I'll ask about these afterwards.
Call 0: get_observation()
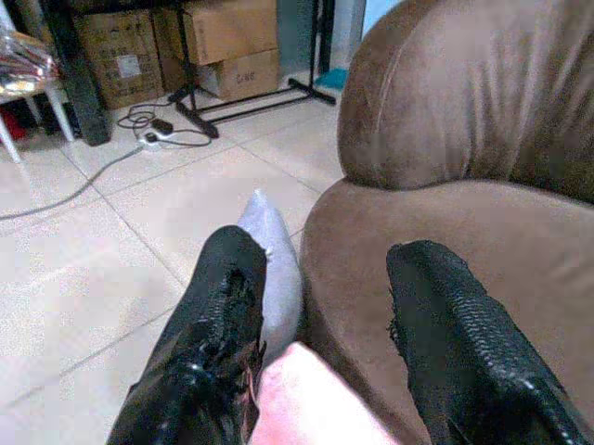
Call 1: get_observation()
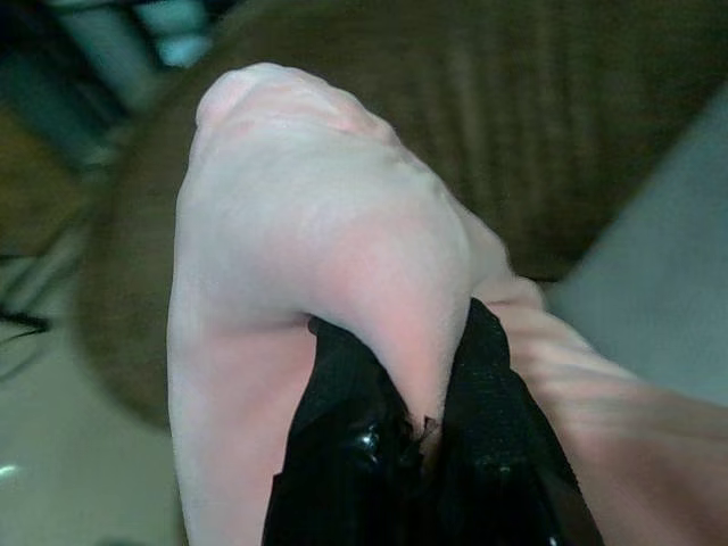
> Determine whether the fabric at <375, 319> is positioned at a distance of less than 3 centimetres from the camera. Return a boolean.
False
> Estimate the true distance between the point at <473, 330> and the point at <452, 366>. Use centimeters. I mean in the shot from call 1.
0.8 centimetres.
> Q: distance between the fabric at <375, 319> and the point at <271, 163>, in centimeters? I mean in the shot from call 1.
5.4 centimetres.
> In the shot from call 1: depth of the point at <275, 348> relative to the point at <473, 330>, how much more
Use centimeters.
3.4 centimetres.
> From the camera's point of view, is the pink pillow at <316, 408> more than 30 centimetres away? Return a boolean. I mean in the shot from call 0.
True
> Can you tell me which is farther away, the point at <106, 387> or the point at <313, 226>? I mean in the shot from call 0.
The point at <106, 387>.
